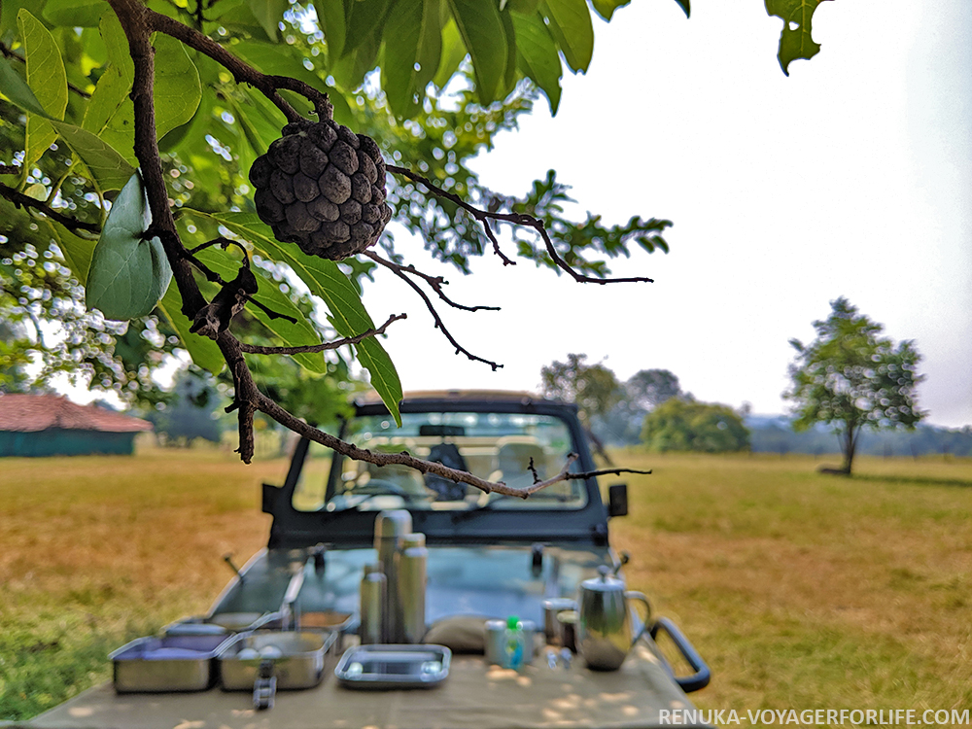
Which would need a longer box to fit in, the jeep windshield or the stainless steel thermos flask at (390, 567)?
Answer:
jeep windshield
Which would need a longer box to fit in, the metal kettle or the jeep windshield frame?
Answer:
jeep windshield frame
Out of the stainless steel thermos flask at (390, 567) and the metal serving tray at (166, 664), which is closer in?
Answer:
metal serving tray
From where the camera stands, is the metal kettle or the jeep windshield frame closer?
Answer:
metal kettle
Does the metal kettle have a width larger than 0.07 m? Answer yes or no.
Answer:
Yes.
Tell me the distance between the jeep windshield frame at (459, 515) and the stainless steel thermos flask at (390, 567). (Unit: m) No need to be exact.
Answer:
0.6
